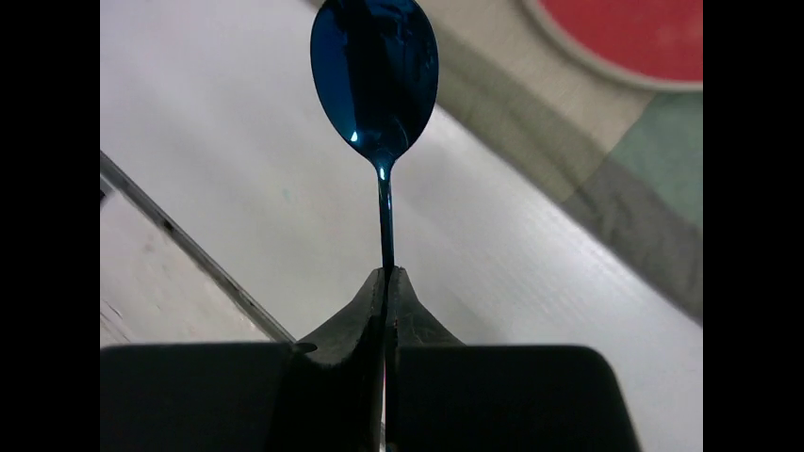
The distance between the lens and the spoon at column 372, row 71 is 10.6 cm.
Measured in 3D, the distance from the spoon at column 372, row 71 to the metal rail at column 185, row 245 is 22.2 cm.
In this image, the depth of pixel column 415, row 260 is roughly 23.8 cm.
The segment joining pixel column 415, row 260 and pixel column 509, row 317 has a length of 6.9 cm.
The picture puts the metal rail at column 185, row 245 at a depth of 26.3 cm.
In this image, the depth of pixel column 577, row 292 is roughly 22.6 cm.
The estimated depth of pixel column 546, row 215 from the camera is 22.3 cm.
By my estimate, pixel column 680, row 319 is 21.8 cm from the camera.
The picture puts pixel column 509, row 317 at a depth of 23.4 cm.
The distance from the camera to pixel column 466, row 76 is 21.5 cm.
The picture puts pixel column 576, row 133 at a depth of 20.7 cm.
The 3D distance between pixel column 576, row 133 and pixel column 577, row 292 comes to 9.5 cm.
